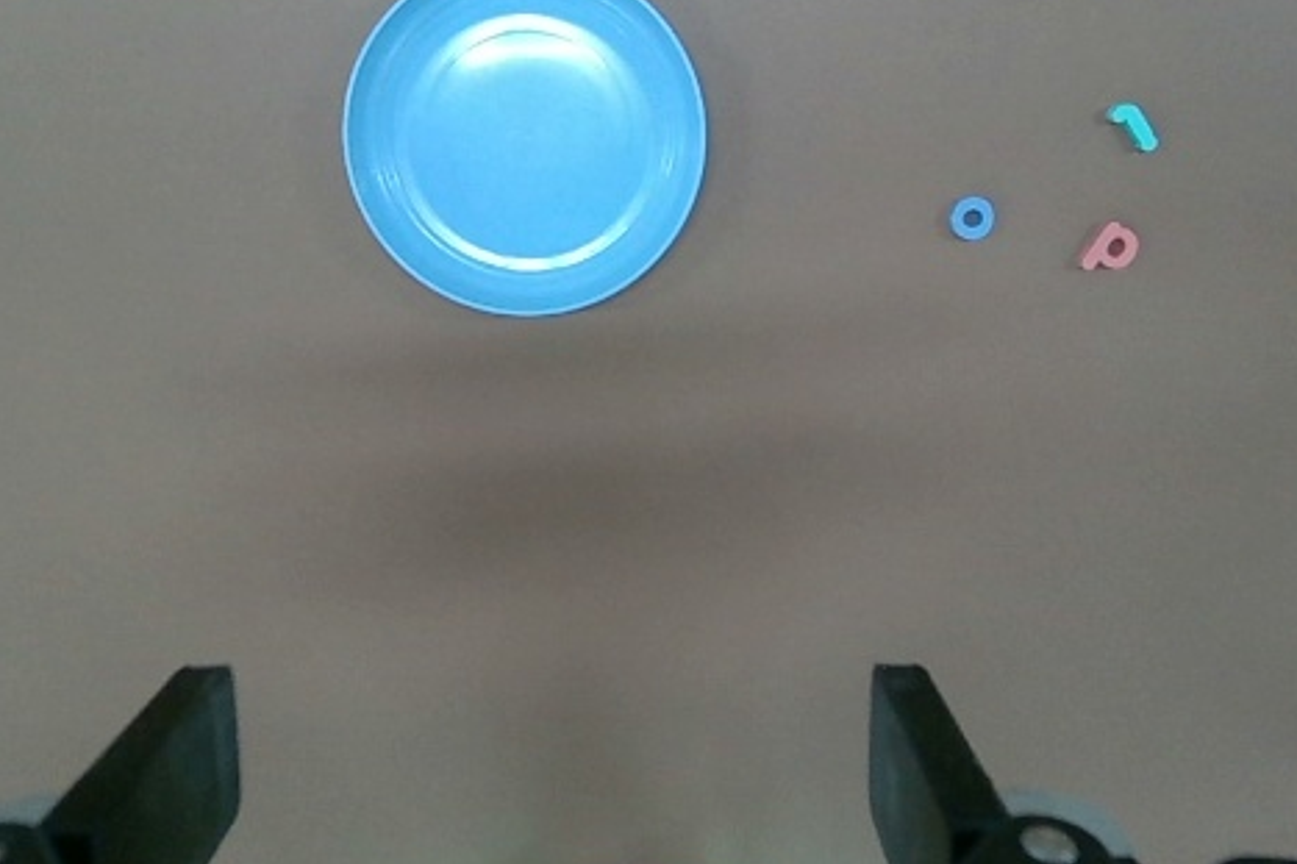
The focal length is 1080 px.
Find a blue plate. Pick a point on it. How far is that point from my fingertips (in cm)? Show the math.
Where the fingertips would meet: at (557, 688), depth ≈ 16.4 cm
Blue plate: at (526, 123), depth ≈ 60.4 cm
Ahead = object depth − fingertip depth = 60.4 − 16.4 = 44.0 cm
Right of the fingertips ≈ -4.5 cm
Down from the fingertips ≈ -15.1 cm
Total distance = √(ahead² + right² + down²) = √(44.0² + (-4.5)² + (-15.1)²) = 46.7 cm
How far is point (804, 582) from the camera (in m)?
0.66
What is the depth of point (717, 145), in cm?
61.4
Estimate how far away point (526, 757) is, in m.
0.68
